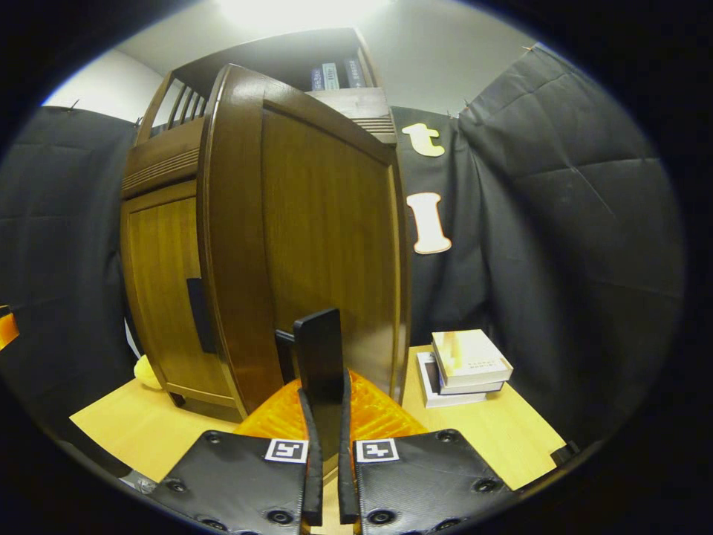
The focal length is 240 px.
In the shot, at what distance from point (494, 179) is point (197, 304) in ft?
3.913

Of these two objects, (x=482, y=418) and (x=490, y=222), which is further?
(x=490, y=222)

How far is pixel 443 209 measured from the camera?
3.672 ft

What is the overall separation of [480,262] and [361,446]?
1.188 metres

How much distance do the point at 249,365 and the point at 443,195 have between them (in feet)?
4.027

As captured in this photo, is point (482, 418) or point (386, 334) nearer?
point (386, 334)

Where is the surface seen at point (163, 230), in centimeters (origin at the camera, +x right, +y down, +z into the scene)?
(-33.6, -7.8, 31.6)

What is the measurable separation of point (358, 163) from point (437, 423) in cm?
59.7

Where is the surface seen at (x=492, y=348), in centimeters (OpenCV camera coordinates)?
(39.2, 25.3, 56.2)

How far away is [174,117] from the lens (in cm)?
41.9

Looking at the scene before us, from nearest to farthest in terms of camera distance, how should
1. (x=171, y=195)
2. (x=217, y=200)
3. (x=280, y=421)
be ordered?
(x=280, y=421)
(x=217, y=200)
(x=171, y=195)

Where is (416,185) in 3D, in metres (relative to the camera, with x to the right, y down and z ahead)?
(0.307, -0.463, 1.109)

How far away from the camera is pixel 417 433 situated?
72 mm

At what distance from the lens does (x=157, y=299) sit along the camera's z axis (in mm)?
330

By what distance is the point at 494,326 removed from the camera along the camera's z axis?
3.052 ft

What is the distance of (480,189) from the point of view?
3.415 ft

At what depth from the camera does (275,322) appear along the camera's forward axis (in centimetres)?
14.9

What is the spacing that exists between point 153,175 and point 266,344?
44.0cm

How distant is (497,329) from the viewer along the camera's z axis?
2.952ft

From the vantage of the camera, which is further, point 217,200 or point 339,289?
point 339,289

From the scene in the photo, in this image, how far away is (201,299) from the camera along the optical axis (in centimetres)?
30.2

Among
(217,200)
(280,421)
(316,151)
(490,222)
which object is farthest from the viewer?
(490,222)

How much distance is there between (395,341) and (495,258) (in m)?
0.831
